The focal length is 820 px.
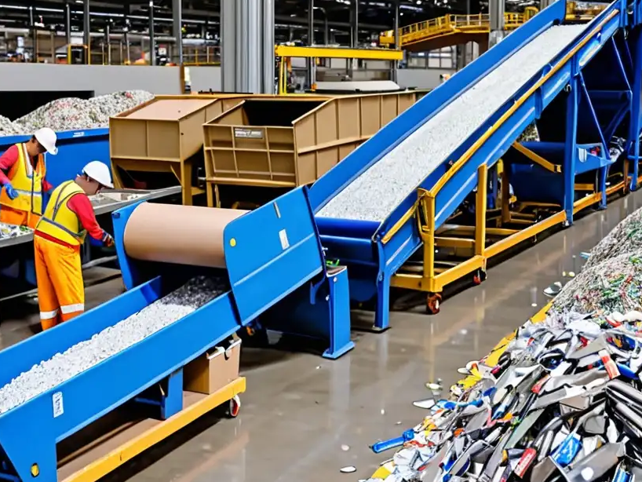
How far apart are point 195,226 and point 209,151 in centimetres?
398

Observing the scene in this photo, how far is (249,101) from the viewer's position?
32.3ft

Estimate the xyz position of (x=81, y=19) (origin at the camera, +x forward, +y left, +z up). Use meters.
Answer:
(40.71, 11.98, 11.07)

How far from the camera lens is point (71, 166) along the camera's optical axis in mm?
9574

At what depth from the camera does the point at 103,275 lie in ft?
29.6

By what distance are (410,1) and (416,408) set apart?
132 ft

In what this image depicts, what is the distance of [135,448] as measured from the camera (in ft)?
14.2

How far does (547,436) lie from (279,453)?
5.67 feet

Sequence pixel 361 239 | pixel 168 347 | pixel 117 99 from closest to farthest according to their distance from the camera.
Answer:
pixel 168 347 < pixel 361 239 < pixel 117 99

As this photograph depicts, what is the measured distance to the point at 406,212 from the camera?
703 cm

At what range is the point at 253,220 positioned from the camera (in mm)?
5300

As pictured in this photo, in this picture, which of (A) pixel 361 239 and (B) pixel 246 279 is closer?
(B) pixel 246 279

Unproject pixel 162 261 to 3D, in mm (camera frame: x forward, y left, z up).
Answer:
(5493, 1064, -139)

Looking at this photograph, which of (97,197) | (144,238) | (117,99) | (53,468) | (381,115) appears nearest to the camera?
(53,468)

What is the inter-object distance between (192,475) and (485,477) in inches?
67.4

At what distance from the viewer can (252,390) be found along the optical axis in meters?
5.70

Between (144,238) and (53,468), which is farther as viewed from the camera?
(144,238)

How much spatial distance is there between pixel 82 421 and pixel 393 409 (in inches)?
81.8

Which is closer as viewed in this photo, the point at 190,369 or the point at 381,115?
the point at 190,369

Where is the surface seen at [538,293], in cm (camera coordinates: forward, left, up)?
(802, -212, -51)

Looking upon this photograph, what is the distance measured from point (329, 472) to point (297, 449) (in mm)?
355

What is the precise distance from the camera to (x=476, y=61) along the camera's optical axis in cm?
1010

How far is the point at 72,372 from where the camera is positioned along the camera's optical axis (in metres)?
4.38
